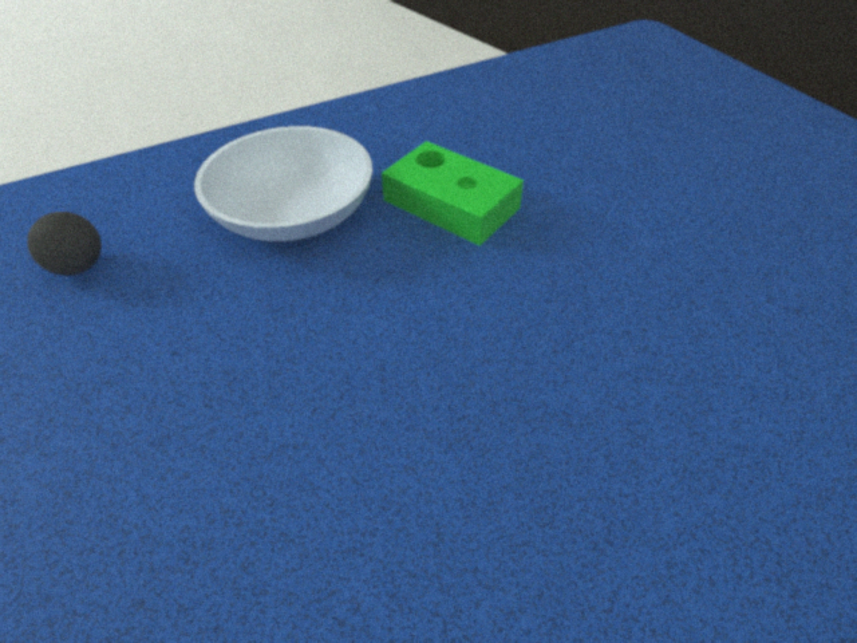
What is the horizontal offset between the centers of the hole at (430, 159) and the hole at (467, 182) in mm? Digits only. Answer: 30
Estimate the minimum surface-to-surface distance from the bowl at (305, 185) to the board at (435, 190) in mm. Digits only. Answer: 6
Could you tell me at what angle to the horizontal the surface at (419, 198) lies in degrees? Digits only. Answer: 89
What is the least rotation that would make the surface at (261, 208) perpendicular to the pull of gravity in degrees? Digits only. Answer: 0
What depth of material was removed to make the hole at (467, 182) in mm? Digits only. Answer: 4
